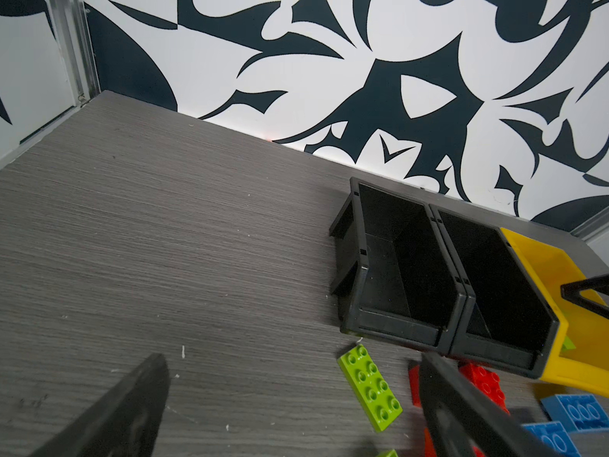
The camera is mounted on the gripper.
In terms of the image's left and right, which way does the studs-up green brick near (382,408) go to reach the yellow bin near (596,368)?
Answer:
right
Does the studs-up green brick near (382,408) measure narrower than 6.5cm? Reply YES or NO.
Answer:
YES
